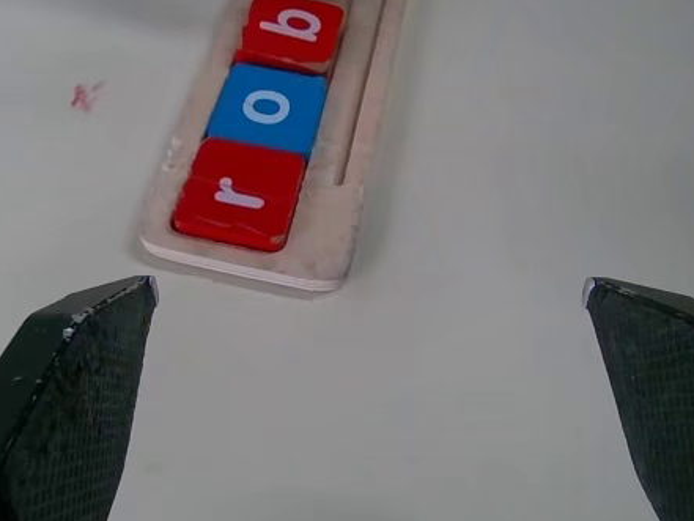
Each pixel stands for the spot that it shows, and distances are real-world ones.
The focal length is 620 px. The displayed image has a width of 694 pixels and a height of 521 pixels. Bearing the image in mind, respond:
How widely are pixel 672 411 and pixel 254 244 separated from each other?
10.8cm

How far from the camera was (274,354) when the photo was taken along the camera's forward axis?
0.499 feet

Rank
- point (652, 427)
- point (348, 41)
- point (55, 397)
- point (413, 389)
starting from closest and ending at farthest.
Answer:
point (55, 397) < point (652, 427) < point (413, 389) < point (348, 41)

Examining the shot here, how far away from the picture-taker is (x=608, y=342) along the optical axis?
3.86 inches

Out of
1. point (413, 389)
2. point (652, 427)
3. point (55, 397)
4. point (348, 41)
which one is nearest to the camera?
point (55, 397)

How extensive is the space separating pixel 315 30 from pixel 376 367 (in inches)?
4.42

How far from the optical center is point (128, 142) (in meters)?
0.17

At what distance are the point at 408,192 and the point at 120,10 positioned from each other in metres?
0.11

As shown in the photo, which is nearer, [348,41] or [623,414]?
[623,414]

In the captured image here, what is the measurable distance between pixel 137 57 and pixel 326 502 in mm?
141

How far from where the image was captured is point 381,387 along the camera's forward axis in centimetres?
15.3

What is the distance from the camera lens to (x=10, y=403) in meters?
0.06

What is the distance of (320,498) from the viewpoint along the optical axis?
0.451 ft

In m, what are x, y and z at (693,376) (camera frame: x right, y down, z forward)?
(0.041, 0.014, 0.076)

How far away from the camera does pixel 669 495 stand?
0.08m

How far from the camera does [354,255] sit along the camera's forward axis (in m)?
0.17

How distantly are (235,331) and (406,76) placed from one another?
10.2 centimetres

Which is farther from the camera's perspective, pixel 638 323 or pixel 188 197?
pixel 188 197

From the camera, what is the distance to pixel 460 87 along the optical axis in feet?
0.66

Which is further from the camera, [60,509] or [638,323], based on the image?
[638,323]

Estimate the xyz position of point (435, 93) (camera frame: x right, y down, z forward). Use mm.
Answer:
(28, -53, 199)

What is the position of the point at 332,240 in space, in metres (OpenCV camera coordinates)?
(-0.004, -0.006, 0.168)

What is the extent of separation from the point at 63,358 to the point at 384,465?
0.308ft
